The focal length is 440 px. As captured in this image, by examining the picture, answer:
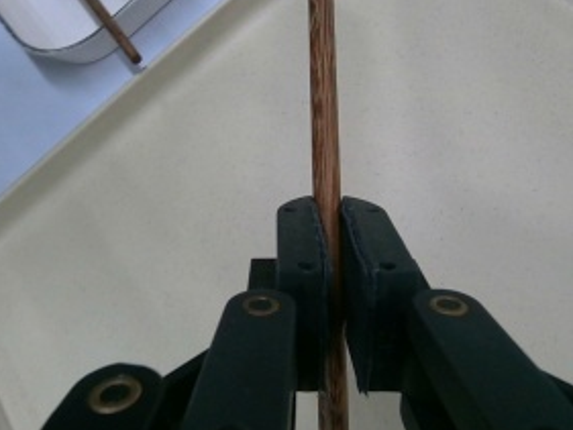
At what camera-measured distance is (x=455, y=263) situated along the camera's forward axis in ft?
0.454

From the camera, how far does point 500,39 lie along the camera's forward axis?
0.152 meters

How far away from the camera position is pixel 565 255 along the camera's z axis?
13.1 cm

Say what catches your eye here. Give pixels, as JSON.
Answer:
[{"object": "brown wooden chopstick", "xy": [325, 86]}]

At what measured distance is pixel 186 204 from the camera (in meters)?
0.166

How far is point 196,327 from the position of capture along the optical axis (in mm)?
154

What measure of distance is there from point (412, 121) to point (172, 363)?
11.8 centimetres

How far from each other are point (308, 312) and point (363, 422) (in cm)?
7.3

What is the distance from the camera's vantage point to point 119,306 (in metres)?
0.163

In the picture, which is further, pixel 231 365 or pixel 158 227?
pixel 158 227

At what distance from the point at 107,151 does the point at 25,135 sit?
47 millimetres

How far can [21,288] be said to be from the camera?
0.175 metres

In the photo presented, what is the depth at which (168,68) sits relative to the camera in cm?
17.6

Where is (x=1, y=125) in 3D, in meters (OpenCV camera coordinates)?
(-0.130, -0.041, 0.201)

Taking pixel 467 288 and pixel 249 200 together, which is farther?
pixel 249 200

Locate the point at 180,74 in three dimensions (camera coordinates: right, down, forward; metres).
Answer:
(-0.043, -0.057, 0.179)

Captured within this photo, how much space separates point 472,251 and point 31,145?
0.184 meters

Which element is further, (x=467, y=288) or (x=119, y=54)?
(x=119, y=54)
